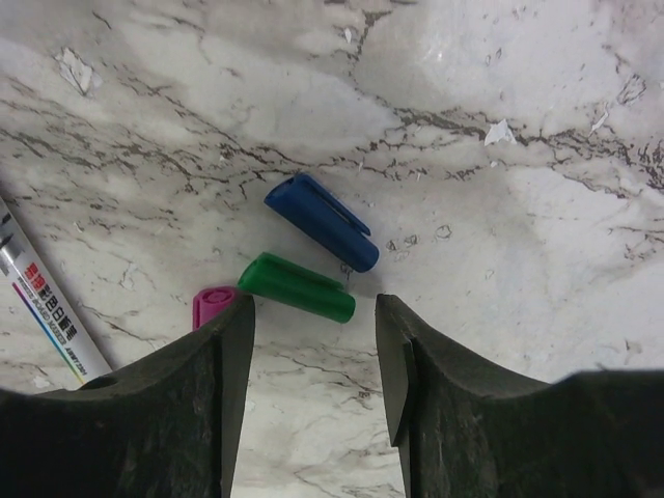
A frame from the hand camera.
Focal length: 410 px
Suppose you stand behind the camera facing the same way. Which shoulder, right or left, is the magenta cap @ (211, 301) closer to? -> Left
Cutting the print down the middle and keeping only the right piece, would you still have most of the magenta cap @ (211, 301)? -> No
In a y-up frame laid over the photo, is the y component of the offset vector from the blue cap @ (301, 199) toward the magenta cap @ (211, 301) negative or positive? -> Negative
